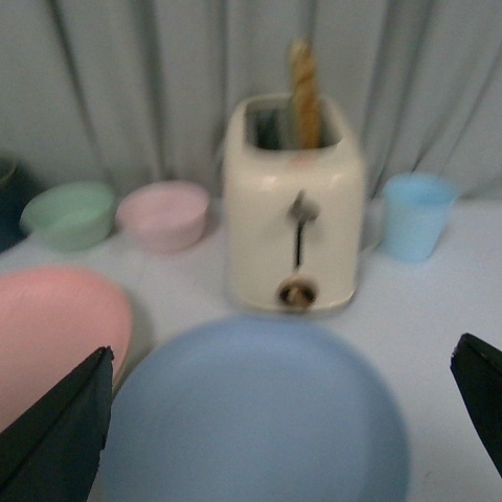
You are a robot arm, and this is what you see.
[INFO] approx. length of the light blue cup at (414, 232): 103 millimeters
[INFO] object width the light blue cup at (414, 232): 69 millimeters
[INFO] which farther the toaster vs the light blue cup at (414, 232): the light blue cup
